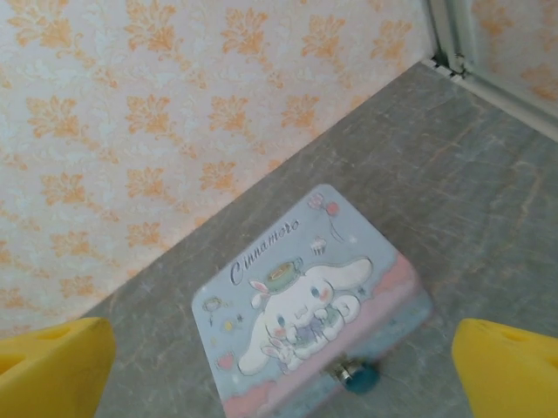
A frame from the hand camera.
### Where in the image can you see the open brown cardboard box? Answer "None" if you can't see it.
None

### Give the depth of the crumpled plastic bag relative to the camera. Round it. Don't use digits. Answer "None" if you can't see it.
None

